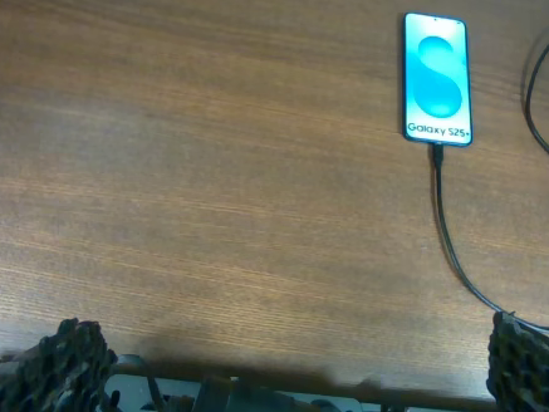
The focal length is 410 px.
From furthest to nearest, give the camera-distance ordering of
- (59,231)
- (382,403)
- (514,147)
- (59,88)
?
(514,147)
(59,88)
(59,231)
(382,403)

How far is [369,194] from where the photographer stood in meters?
0.400

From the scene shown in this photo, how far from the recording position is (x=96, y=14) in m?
0.421

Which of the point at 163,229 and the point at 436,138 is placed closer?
the point at 163,229

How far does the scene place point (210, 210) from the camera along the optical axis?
15.05 inches

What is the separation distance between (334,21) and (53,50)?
0.290m

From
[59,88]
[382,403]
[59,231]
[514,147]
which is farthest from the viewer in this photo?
[514,147]

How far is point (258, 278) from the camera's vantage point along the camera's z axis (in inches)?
14.61

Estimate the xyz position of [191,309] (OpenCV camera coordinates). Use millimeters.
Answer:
(-71, 90, 360)

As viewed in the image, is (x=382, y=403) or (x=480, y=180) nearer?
(x=382, y=403)

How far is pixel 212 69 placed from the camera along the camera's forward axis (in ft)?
1.371

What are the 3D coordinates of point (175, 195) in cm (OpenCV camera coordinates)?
(-9.1, -1.0, 38.3)

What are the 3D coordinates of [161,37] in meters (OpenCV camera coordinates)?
(-0.115, -0.173, 0.422)

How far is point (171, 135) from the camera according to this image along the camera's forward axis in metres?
0.396

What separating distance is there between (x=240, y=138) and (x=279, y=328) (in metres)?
0.182

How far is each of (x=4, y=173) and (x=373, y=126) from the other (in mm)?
349

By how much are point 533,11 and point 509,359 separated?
55.1 cm

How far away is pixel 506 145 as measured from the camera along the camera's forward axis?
42.9cm

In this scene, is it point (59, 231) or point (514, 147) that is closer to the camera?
point (59, 231)

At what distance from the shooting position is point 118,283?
36.0cm

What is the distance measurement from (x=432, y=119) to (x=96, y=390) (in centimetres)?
40.7

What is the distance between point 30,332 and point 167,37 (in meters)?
0.300

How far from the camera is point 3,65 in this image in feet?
1.305
